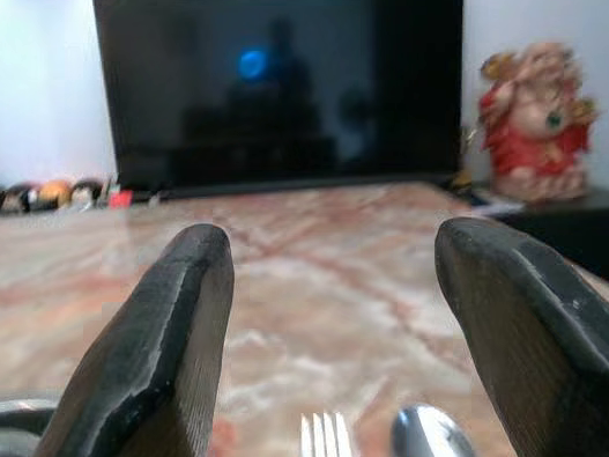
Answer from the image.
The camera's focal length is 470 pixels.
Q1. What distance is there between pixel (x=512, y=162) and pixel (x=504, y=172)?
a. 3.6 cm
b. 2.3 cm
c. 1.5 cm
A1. a

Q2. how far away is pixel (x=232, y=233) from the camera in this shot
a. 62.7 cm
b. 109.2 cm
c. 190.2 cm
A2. a

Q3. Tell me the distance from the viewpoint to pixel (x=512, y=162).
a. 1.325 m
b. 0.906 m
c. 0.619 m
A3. a

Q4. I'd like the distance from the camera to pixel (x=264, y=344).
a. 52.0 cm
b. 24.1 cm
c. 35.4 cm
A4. c

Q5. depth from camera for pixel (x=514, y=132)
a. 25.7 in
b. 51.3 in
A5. b

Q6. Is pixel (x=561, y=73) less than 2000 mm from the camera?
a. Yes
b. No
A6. a

